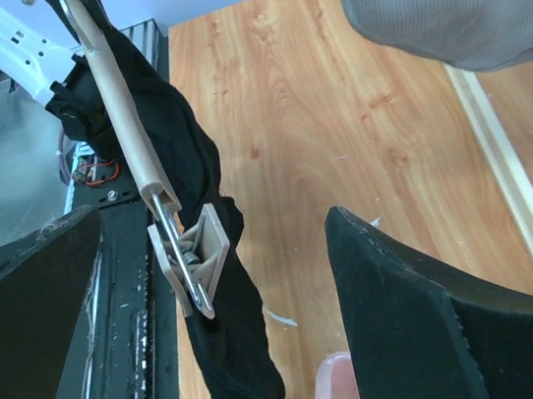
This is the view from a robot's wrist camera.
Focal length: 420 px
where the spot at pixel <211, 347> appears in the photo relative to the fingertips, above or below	below
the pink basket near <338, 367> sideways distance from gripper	8 cm right
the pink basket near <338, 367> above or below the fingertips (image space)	below
